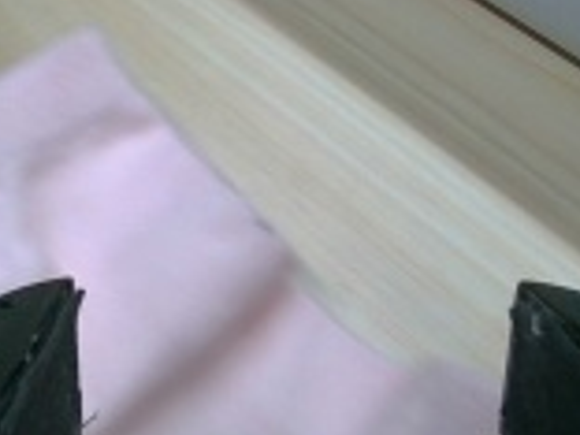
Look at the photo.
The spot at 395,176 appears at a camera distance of 7.6 inches.
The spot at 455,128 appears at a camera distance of 7.9 inches.
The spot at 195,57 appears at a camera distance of 8.3 inches.
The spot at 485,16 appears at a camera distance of 8.6 inches.
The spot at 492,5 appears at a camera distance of 8.7 inches.
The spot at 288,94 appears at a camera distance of 8.1 inches.
